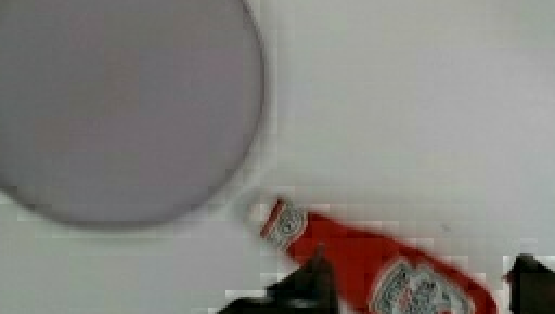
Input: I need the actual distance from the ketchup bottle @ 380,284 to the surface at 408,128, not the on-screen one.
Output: It comes to 12.1 centimetres.
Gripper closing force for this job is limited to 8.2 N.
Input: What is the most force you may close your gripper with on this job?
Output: 8.2 N
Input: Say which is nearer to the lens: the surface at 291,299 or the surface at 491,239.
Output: The nearer one is the surface at 291,299.
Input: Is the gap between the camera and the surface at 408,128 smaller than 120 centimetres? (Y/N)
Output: Y
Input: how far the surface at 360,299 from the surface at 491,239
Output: Close to 11.2 centimetres.
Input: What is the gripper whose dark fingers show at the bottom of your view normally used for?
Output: It is used for grasping and holding objects so they can be picked up or moved.
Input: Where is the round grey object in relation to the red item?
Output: The round grey object is next to the red item, above and to the left of it in your view.
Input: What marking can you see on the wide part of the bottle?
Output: It has a large emblem in white or silver and dark tones, with lettering across it.
